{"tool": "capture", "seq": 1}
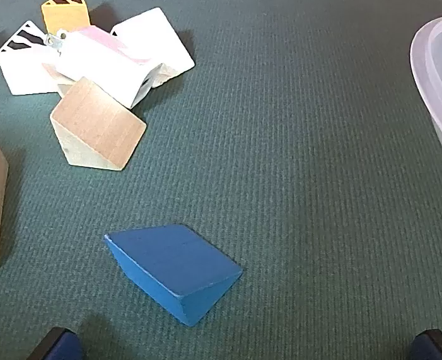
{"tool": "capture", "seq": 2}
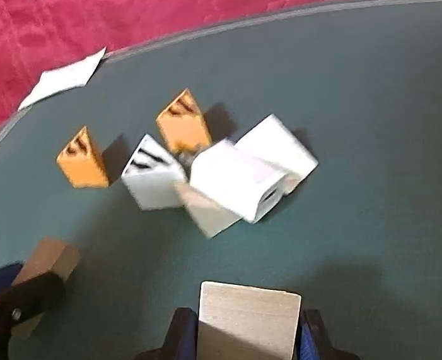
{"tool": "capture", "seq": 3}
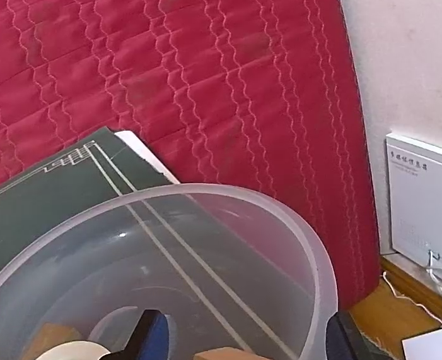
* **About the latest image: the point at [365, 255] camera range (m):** 0.968
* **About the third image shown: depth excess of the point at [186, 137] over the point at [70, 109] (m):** 0.087
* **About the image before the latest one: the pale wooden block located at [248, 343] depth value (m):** 0.108
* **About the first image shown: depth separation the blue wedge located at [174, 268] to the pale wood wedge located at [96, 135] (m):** 0.046
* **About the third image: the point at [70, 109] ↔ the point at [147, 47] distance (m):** 0.155
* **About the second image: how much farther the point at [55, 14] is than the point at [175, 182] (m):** 0.387
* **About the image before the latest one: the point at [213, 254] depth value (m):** 0.200
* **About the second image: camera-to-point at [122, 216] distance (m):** 0.251
